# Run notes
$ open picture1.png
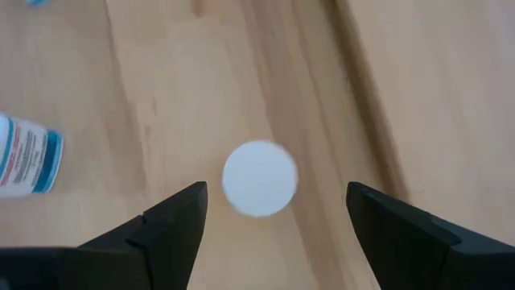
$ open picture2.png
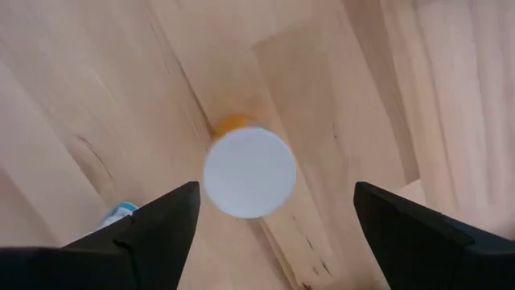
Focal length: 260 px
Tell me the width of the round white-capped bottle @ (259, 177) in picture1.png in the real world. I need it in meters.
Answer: The round white-capped bottle @ (259, 177) in picture1.png measures 0.045 m across.
